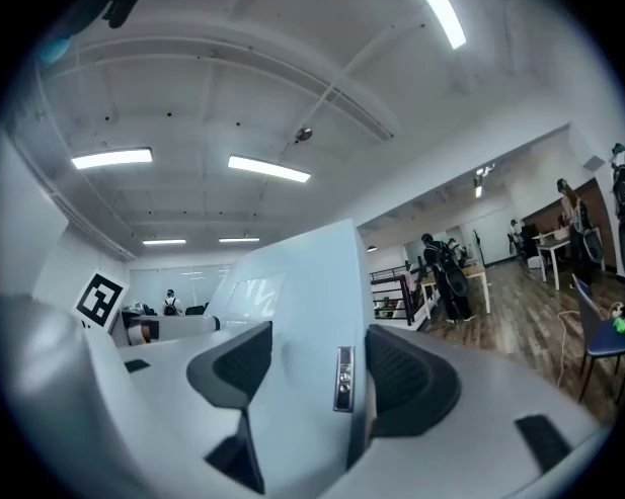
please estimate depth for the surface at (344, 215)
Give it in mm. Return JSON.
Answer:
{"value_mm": 3356}
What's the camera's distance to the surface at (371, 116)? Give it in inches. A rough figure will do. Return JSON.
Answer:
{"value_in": 72}
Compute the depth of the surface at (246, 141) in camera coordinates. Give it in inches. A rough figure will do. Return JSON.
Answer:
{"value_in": 86}
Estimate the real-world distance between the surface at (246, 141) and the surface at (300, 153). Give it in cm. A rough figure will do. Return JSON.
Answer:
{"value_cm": 103}
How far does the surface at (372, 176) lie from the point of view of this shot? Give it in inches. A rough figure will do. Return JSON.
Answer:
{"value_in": 107}
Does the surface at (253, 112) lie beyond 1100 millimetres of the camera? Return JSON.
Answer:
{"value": true}
